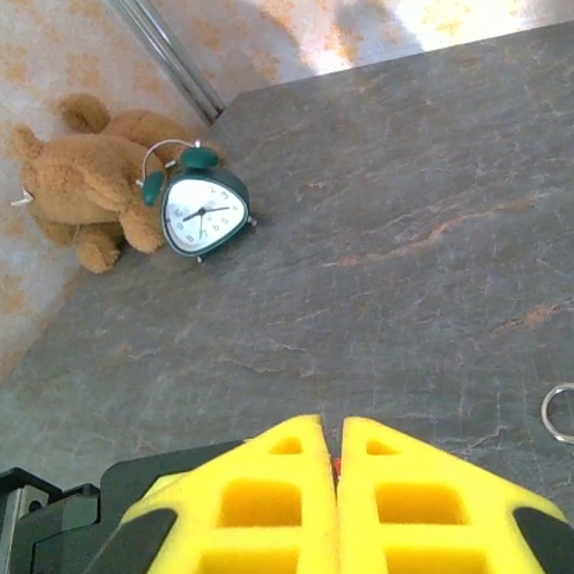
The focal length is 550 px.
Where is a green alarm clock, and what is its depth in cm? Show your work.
Position in the image: (204, 206)
Endpoints: (160, 214), (227, 170)
Apparent size = √((227 - 160)² + (214 - 170)²) = 80 px
Real size ≈ 7.5 cm
Distance from the camera = focal length · real size / apparent size = 550 · 7.5 / 80 = 51.6 cm
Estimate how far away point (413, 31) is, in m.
0.616
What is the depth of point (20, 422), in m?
0.515
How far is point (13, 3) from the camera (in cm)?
65.4
